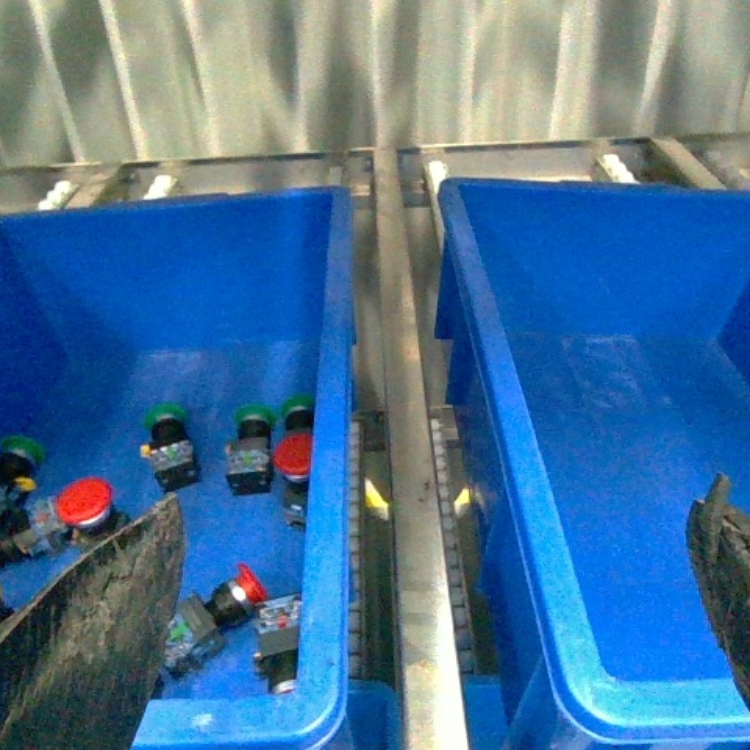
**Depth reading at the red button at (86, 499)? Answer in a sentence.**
It's about 47.7 cm away.

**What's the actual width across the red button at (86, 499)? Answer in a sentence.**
I'd estimate 4.1 cm.

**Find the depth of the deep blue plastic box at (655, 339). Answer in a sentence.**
That's 70.1 cm.

